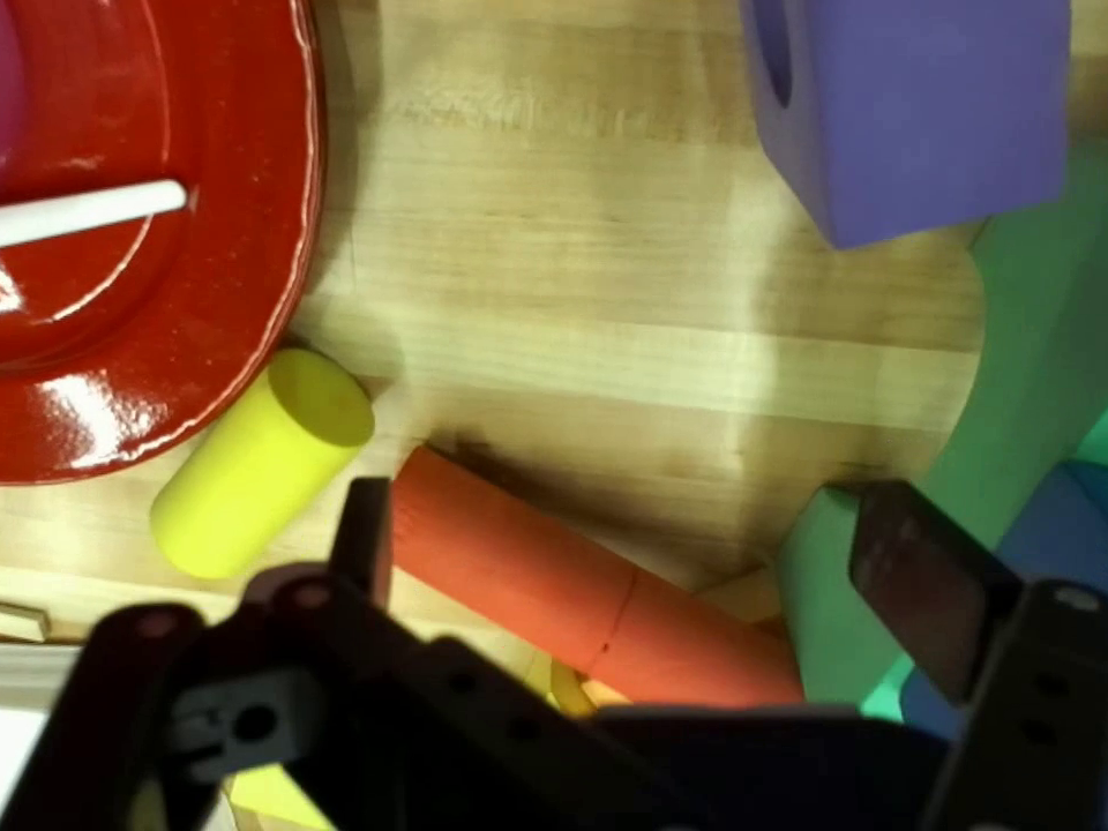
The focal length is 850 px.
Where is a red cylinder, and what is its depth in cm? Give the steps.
Location: (560, 577)
Edges: (562, 661), (617, 555)
Size in the image = √((617 - 562)² + (661 - 555)²) = 119 px
Real size ≈ 3.6 cm
Depth = focal length × real size / size in the image = 850 × 3.6 / 119 = 25.7 cm
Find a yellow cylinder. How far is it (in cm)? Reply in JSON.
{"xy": [260, 462], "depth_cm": 24.4}
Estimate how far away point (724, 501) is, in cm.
27.4
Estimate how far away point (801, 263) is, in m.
0.229
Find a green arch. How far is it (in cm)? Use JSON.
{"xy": [1043, 311], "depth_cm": 18.4}
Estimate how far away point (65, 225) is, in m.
0.237
